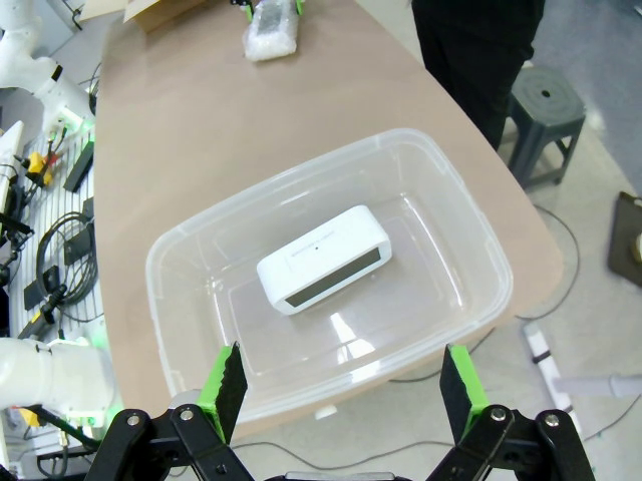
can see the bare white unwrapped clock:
yes
